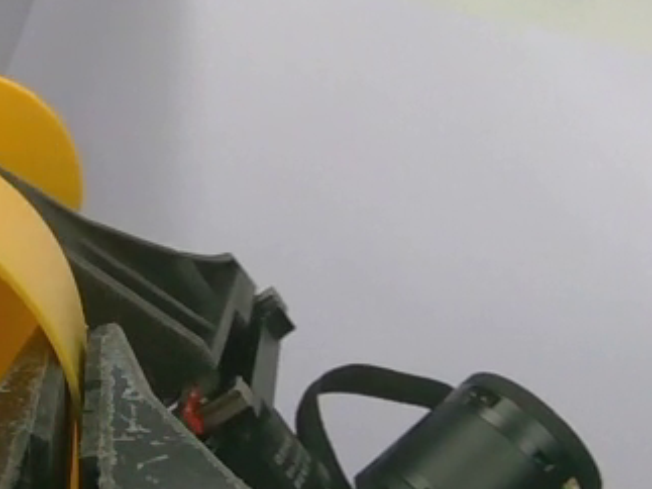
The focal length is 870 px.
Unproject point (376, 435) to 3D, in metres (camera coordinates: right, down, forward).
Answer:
(0.039, 0.164, 0.781)

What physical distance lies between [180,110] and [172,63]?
0.053 meters

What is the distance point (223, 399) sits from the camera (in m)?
0.236

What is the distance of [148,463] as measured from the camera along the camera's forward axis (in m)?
0.086

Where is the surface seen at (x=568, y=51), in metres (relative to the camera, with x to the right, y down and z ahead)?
(0.198, -0.164, 0.804)

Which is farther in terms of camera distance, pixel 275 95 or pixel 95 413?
pixel 275 95

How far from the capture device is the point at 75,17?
0.921m

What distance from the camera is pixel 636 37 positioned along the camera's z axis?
835 mm

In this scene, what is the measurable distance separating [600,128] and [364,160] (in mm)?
192

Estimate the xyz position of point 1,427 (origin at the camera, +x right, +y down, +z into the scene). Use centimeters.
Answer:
(-3.6, 2.1, 9.2)

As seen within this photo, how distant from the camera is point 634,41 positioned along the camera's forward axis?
836 millimetres

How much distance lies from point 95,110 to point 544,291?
0.467m

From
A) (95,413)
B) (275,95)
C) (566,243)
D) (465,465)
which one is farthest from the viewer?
(275,95)

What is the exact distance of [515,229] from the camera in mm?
786

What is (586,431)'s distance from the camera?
0.748 metres

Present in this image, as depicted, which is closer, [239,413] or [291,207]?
[239,413]

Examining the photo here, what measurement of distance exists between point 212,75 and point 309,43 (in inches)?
3.94

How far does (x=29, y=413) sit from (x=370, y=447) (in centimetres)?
70.4

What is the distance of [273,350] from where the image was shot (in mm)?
299

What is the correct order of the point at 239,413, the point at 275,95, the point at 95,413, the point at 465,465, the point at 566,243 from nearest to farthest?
1. the point at 95,413
2. the point at 239,413
3. the point at 465,465
4. the point at 566,243
5. the point at 275,95

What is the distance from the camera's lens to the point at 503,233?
31.00 inches

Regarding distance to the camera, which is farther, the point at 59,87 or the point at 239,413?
the point at 59,87

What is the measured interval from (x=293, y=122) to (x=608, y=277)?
0.300 meters
